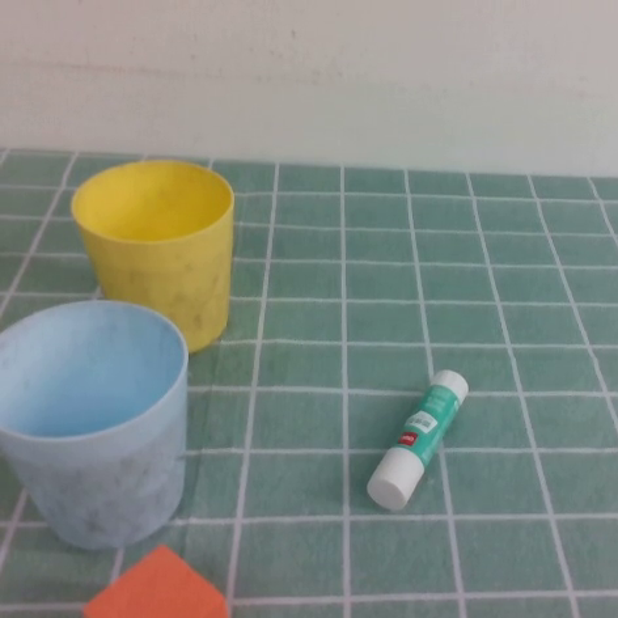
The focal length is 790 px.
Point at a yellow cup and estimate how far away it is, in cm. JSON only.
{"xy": [159, 248], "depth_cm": 39.7}
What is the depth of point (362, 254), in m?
0.548
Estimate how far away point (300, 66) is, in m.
0.593
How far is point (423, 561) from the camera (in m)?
0.375
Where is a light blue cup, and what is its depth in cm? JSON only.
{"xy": [90, 417], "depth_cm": 37.4}
